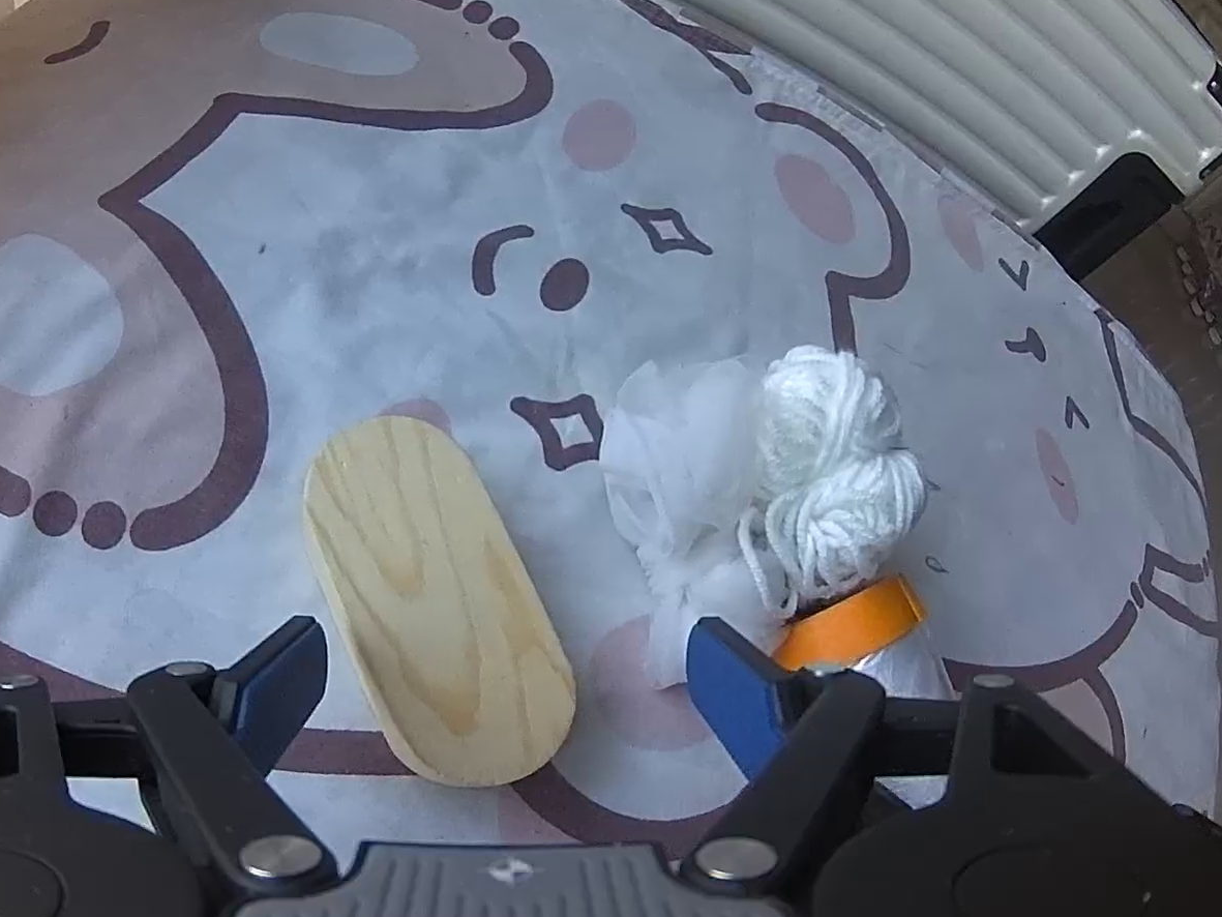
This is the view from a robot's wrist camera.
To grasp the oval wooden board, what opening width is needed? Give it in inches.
1.8in
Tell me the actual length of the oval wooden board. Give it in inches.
3.6in
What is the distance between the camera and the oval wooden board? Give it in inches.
6.7in
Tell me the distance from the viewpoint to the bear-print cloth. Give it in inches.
6.6in
